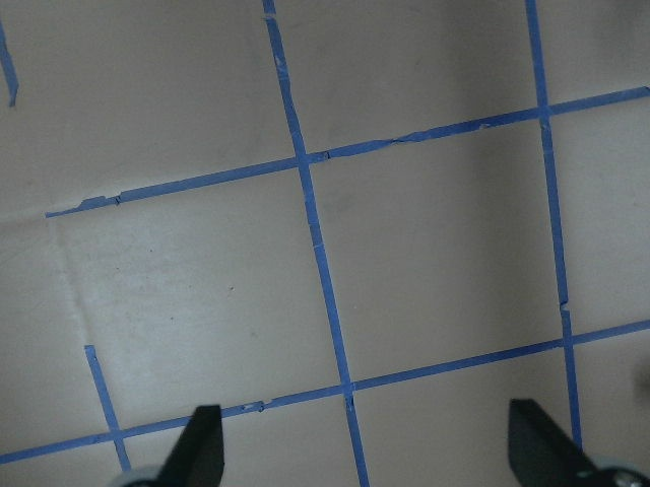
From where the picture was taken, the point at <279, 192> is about 18.0 inches away.
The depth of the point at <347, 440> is 19.9 inches.
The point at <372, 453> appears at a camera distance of 20.1 inches.
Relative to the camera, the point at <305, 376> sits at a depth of 19.3 inches.
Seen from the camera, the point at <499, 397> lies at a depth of 19.9 inches.
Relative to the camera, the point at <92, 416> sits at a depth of 19.2 inches.
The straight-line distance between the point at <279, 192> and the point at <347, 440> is 10.8 inches.
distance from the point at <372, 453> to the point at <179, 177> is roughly 13.8 inches
